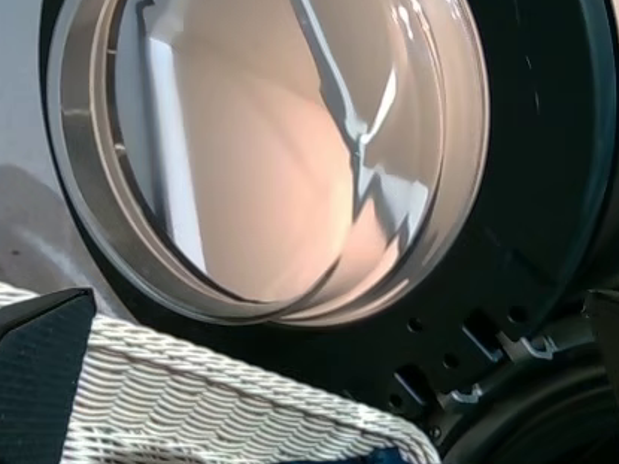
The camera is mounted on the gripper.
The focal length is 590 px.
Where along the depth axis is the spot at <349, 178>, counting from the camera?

about 34 cm

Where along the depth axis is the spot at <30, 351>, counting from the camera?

about 8 cm

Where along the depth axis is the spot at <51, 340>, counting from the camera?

about 9 cm

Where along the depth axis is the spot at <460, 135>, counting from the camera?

about 32 cm

